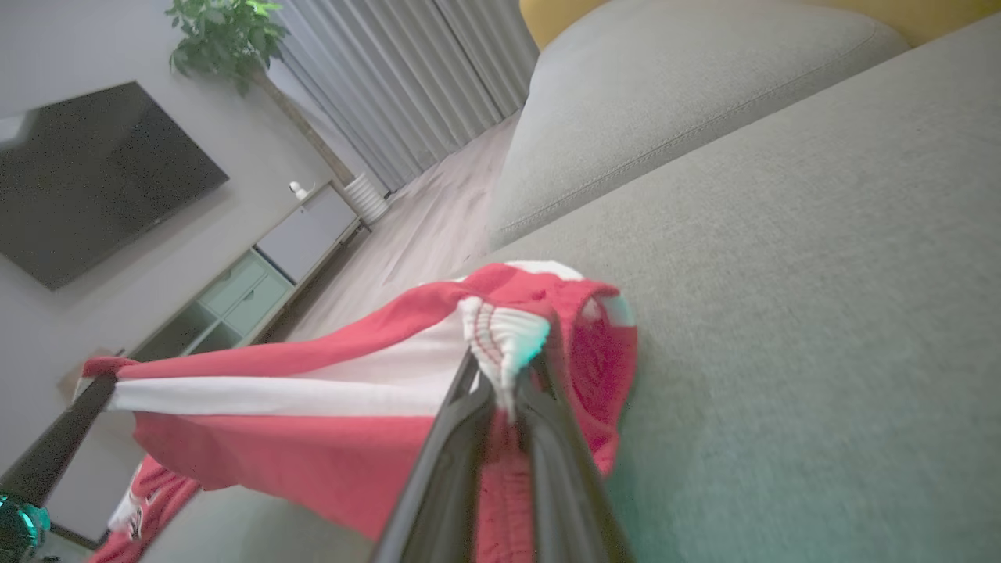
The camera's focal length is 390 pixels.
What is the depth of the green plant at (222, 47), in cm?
242.8
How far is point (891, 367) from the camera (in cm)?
12.4
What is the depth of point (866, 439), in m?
0.115
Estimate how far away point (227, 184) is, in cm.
251.7
